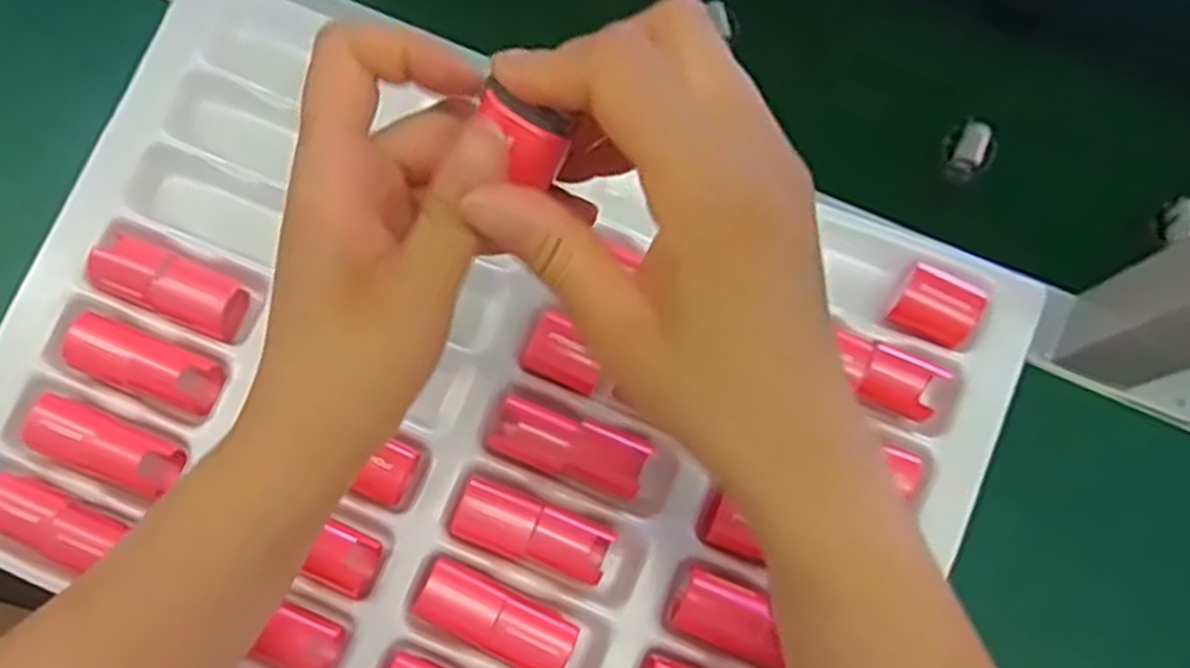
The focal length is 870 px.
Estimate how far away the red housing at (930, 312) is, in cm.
40.4
